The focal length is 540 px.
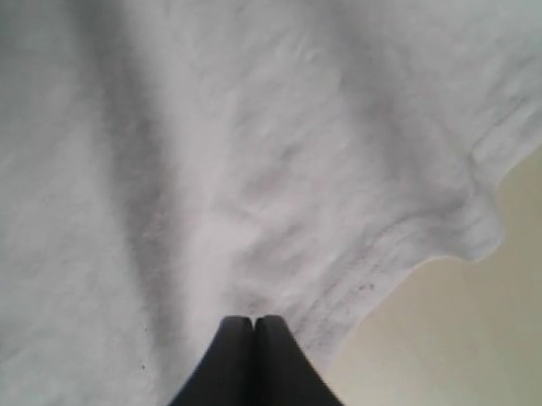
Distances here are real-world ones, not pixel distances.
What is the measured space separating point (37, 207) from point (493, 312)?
0.18m

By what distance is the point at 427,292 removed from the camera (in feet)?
0.70

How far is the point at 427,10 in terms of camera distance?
188 millimetres

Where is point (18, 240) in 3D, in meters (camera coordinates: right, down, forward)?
(-0.070, 0.010, 0.147)

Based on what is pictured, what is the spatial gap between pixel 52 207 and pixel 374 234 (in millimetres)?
110

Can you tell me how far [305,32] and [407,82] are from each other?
4.3 cm

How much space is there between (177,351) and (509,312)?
14.4 cm

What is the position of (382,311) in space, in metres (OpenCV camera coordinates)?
(0.042, 0.041, 0.206)

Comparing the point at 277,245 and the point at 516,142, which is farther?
the point at 516,142

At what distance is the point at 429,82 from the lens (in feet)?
0.64

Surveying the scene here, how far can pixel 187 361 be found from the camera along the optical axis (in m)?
0.18

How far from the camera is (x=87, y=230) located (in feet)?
0.51

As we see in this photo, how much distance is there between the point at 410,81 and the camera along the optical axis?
0.626ft

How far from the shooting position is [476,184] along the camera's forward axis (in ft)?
0.70

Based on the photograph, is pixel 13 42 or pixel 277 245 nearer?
pixel 13 42

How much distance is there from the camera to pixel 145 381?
172 mm

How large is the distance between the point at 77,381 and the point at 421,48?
156mm

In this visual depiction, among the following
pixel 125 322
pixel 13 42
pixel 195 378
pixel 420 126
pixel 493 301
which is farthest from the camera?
pixel 493 301

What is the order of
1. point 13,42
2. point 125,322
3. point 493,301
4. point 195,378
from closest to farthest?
point 195,378 → point 13,42 → point 125,322 → point 493,301

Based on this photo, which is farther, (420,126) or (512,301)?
(512,301)

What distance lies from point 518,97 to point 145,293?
15.7 cm

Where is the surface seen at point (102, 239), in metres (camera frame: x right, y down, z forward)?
(-0.049, 0.011, 0.157)

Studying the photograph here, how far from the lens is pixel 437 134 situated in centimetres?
20.0
